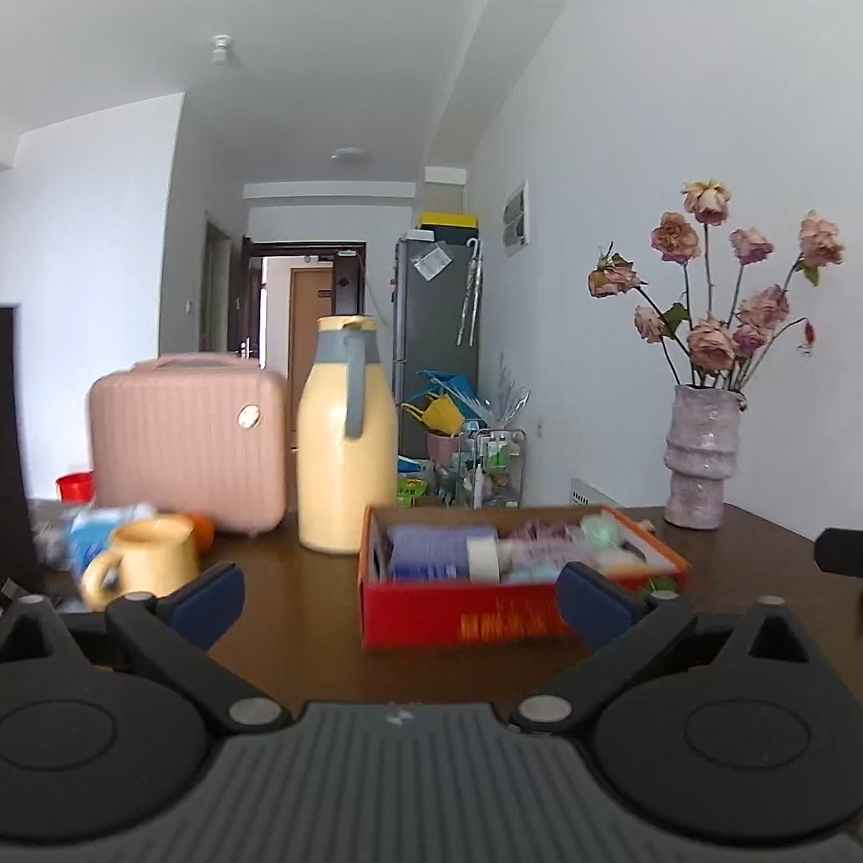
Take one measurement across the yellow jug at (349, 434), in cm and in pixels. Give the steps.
True size ≈ 13.2 cm
Edges: (296, 434), (397, 434)
Size in the image = 397 - 296 = 101 px
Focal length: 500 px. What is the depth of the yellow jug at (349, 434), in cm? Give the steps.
Depth = focal length * true size / size in the image = 500 * 13.2 / 101 = 65.3 cm
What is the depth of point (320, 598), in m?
0.513
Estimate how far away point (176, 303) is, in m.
2.816
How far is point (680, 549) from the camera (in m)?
0.636
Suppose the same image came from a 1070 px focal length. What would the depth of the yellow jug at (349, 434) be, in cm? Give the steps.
Depth = focal length * true size / size in the image = 1070 * 13.2 / 101 = 139.8 cm
